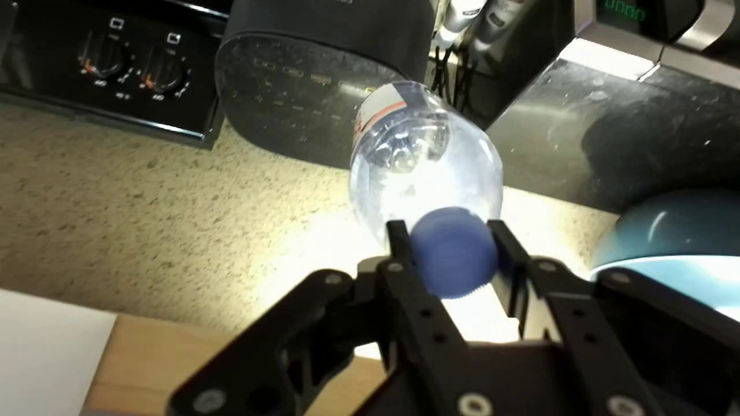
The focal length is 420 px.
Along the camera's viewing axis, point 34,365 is 24.9 cm out.
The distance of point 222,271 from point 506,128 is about 44.5 cm.
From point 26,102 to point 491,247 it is 64.6 cm.
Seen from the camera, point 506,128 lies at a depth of 52.7 cm.
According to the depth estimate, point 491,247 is 15.0 cm from the camera.
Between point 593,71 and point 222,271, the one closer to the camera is point 593,71.
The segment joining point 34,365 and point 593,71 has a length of 49.9 cm.
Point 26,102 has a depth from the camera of 54.6 cm.
